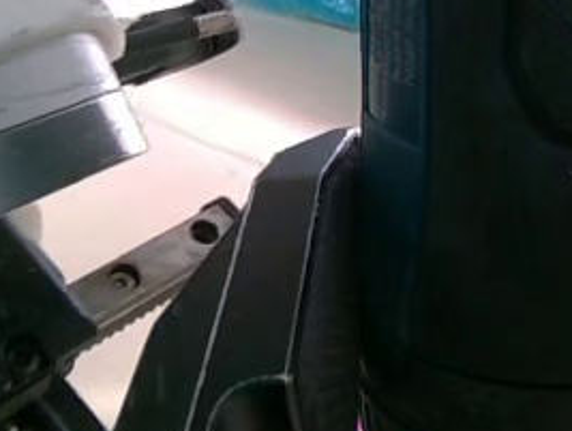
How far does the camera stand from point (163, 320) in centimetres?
6.9

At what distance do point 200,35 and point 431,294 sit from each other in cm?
7.0

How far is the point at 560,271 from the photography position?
7.2 centimetres

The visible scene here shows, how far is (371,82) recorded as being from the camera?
0.077 meters

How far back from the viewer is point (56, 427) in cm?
14.1

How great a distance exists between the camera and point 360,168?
0.084 m

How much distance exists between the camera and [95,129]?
0.358 feet

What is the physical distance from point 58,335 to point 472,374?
78 mm

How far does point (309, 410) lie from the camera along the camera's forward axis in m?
0.066

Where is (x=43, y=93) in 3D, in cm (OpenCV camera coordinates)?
(-2.8, -1.5, 10.4)

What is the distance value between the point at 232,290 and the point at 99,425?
0.082 m

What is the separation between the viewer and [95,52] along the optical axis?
10.7 centimetres

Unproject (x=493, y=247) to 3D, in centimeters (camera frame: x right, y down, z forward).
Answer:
(1.8, 0.3, 7.3)

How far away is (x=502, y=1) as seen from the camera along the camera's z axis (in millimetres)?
64

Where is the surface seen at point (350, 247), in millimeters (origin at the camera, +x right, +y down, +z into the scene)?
(7, 3, 84)

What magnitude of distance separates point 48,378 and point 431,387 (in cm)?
7.6

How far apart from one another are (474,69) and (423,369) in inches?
1.21

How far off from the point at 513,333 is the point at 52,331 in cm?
8.3
